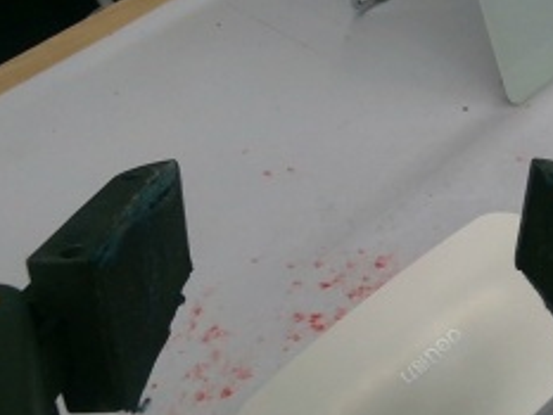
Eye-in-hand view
closer: pixel (473, 10) or pixel (212, 1) = pixel (473, 10)
farther of pixel (160, 13) and pixel (539, 98) = pixel (160, 13)
camera range to pixel (411, 155) = 25.0 cm
pixel (501, 124) distance from viewpoint = 24.5 cm
distance from camera to pixel (300, 133) = 28.4 cm
pixel (411, 155)–pixel (300, 133) distance = 6.5 cm
line length pixel (473, 10) to pixel (501, 124) = 10.6 cm
